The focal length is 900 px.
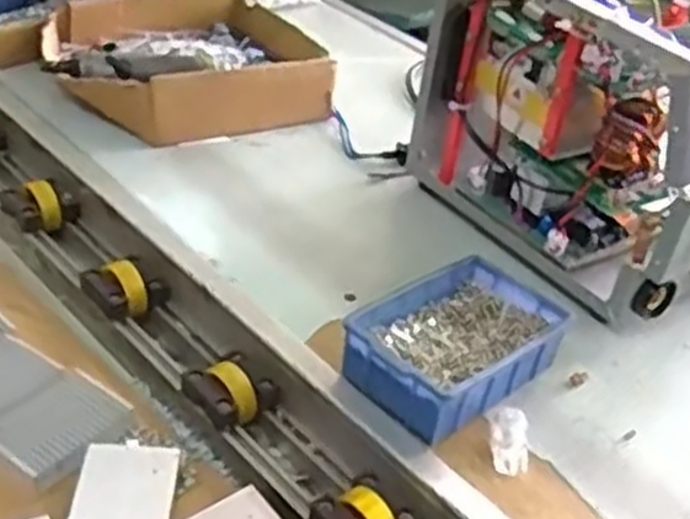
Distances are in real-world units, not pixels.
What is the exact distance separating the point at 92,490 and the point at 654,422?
38.9 centimetres

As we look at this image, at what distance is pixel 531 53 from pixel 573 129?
72mm

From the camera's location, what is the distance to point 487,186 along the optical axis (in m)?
0.812

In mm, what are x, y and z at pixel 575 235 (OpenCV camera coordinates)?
(196, -20, 760)

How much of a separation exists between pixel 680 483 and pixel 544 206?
0.896 ft

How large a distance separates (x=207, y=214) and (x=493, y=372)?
35.0 centimetres

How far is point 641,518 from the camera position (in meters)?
0.557

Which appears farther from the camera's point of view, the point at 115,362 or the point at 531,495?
the point at 115,362

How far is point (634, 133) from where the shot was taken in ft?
2.334

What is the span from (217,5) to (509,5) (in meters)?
0.435

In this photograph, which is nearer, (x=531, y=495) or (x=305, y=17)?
(x=531, y=495)

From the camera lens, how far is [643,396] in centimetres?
65.3

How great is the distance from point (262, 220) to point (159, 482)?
29.1 cm

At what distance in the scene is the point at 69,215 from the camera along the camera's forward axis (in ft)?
2.740

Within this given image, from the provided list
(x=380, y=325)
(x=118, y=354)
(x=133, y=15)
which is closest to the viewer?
(x=380, y=325)

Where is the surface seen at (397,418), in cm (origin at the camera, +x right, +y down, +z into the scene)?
(3.5, 10.6, 59.8)

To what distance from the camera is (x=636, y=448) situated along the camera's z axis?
0.610 meters

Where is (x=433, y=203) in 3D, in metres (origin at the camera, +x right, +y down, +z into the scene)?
(0.085, -0.053, 0.863)

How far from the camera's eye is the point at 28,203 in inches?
32.59

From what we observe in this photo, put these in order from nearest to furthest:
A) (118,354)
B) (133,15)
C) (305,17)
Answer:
(118,354) < (133,15) < (305,17)

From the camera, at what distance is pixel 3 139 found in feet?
3.101

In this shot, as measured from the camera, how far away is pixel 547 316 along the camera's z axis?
64.9 centimetres

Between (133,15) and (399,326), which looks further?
(133,15)
